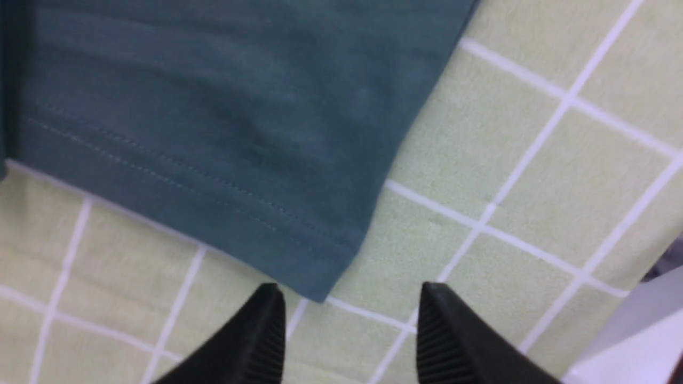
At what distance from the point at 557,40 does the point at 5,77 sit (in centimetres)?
15.7

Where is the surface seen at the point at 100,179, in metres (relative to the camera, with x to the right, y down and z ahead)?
(-0.076, -0.006, 0.151)

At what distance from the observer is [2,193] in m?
0.154

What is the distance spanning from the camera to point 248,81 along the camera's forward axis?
13.9 cm

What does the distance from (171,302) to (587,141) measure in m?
0.146

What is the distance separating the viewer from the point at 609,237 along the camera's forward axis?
157 millimetres

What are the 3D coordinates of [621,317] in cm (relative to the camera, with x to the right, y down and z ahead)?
(10.7, 4.6, 18.7)

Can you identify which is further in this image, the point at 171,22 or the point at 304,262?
the point at 304,262

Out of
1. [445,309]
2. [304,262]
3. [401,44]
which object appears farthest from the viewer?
[304,262]

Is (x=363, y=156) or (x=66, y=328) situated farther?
(x=66, y=328)

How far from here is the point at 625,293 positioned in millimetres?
164

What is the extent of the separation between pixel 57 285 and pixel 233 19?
0.361 ft

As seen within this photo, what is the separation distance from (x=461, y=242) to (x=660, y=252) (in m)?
0.065

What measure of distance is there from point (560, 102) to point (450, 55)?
0.118 ft

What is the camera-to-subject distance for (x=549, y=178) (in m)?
0.150

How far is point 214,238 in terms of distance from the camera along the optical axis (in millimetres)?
158

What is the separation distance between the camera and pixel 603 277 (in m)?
0.162

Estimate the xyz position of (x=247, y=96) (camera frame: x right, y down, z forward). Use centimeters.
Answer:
(-2.8, -3.0, 14.1)

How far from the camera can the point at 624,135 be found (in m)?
0.144

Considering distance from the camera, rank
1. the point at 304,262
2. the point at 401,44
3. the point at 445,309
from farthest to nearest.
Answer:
the point at 304,262, the point at 401,44, the point at 445,309

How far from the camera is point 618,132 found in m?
0.144

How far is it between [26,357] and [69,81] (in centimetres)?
10.9
